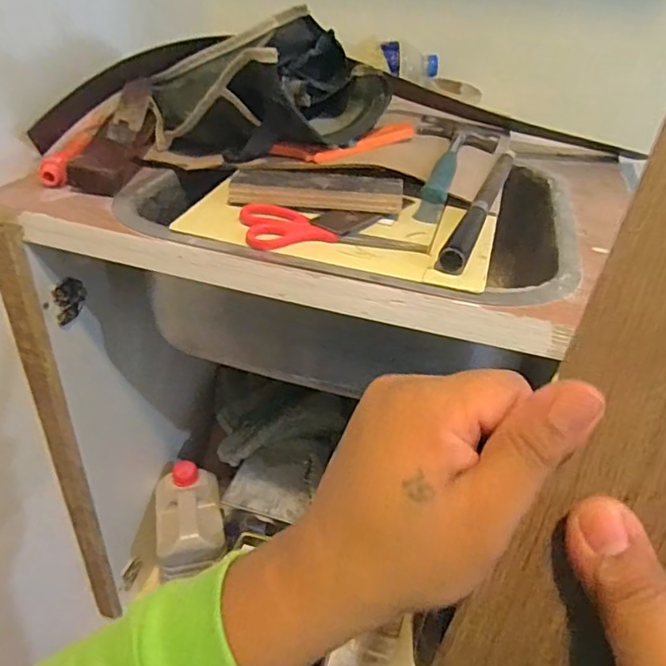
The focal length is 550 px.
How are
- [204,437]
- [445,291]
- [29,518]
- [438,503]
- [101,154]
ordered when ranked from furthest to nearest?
1. [204,437]
2. [29,518]
3. [101,154]
4. [445,291]
5. [438,503]

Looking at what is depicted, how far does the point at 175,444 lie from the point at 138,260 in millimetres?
609

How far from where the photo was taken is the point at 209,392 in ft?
3.710

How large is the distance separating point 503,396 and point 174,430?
0.929m

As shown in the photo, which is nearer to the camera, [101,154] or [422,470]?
[422,470]

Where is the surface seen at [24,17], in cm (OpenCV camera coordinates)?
(-32.6, -33.3, 58.4)

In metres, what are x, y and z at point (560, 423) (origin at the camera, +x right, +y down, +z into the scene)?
(0.078, 0.031, 0.188)

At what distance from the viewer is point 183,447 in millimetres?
1100

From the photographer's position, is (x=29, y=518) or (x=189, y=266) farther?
(x=29, y=518)

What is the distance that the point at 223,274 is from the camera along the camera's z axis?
1.724 feet

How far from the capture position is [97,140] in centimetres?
63.0

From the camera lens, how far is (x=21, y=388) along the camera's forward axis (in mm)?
686

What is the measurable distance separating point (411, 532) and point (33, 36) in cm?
66.8

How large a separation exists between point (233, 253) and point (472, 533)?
383mm

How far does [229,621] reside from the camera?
0.207 meters

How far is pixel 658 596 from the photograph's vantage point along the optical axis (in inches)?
6.75

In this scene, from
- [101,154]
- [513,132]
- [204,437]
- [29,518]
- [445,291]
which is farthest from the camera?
[204,437]

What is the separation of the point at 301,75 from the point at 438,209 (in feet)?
0.717

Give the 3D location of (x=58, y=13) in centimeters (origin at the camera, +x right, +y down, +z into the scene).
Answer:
(-31.1, -36.2, 62.7)

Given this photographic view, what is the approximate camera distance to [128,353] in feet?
2.668

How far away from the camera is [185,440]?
1.099 metres

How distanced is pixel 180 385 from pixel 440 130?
0.616m

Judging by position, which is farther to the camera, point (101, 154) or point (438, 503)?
point (101, 154)
